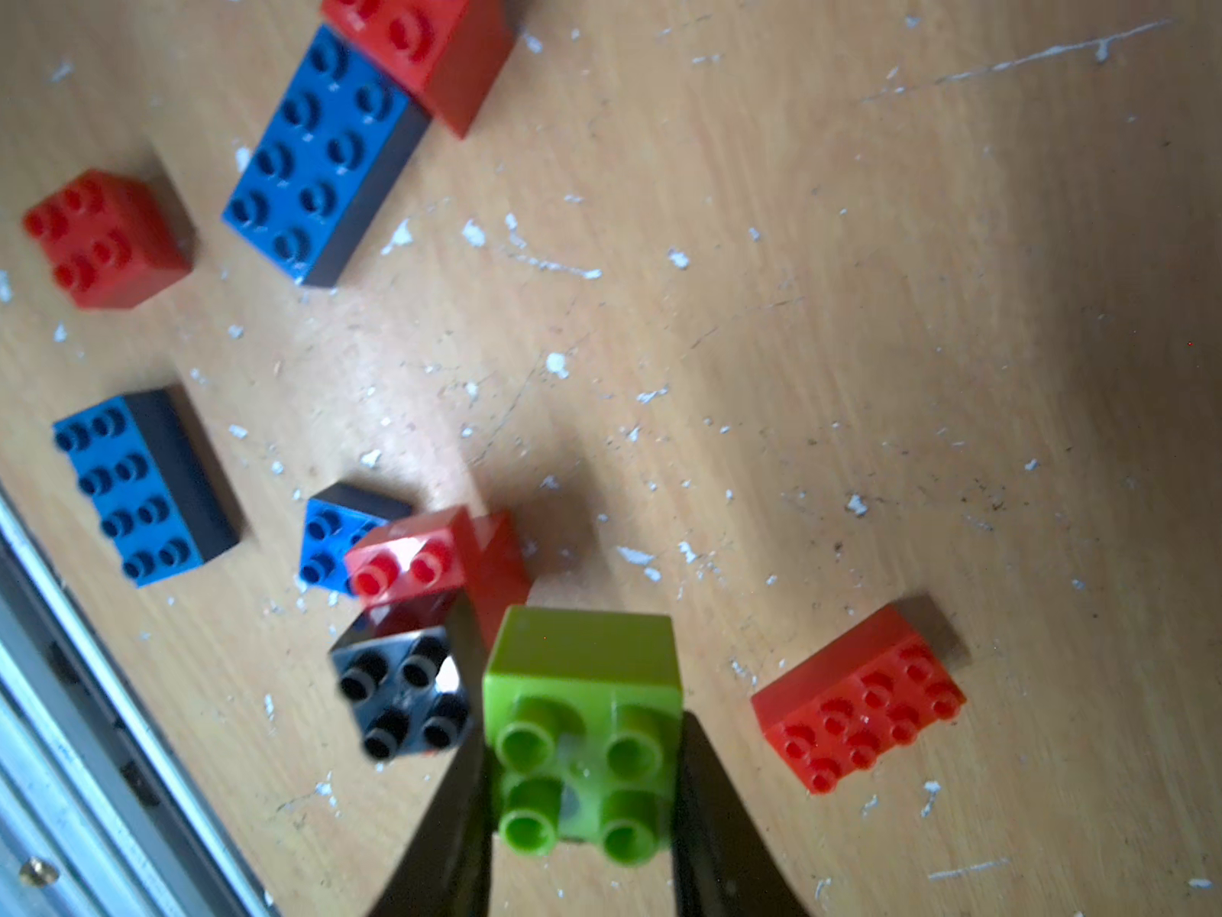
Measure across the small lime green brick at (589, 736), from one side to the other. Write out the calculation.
True span: about 3.1 cm
Opposite edges: (485, 729), (679, 743)
Apparent span = sqrt((679 - 485)^2 + (743 - 729)^2) = 195 px
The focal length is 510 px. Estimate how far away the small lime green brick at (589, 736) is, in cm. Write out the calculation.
Depth = focal length * true span / apparent span = 510 * 3.1 / 195 = 8.1 cm
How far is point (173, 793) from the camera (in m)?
0.267
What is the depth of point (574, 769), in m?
0.083
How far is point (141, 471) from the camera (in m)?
0.182
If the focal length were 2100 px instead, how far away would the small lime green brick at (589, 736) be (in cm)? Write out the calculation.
Depth = focal length * true span / apparent span = 2100 * 3.1 / 195 = 33.4 cm
